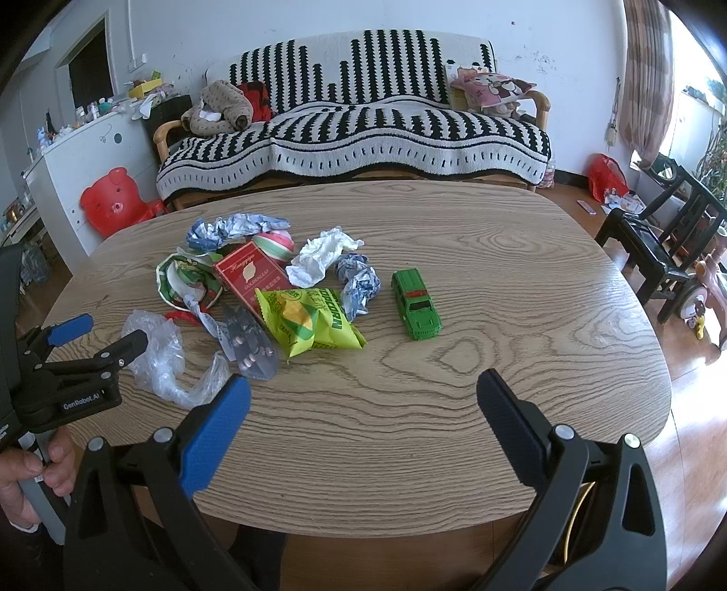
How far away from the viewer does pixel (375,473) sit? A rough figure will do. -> 0.18 meters.
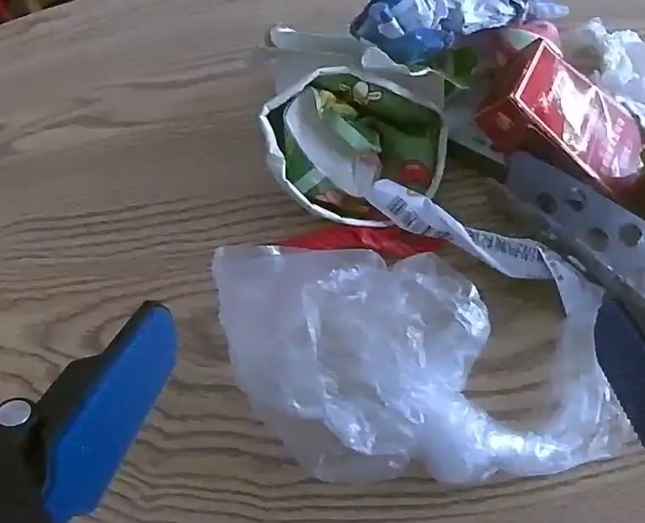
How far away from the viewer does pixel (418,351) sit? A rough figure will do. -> 0.17 meters.
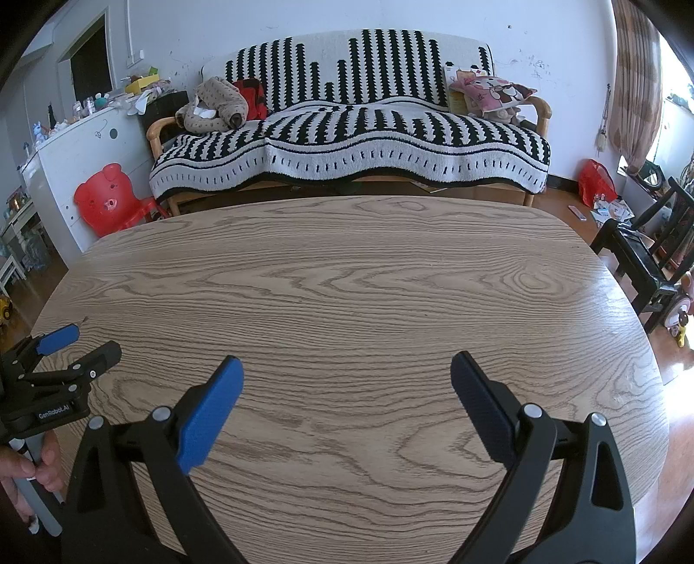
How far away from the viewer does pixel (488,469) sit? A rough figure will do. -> 0.15 meters.
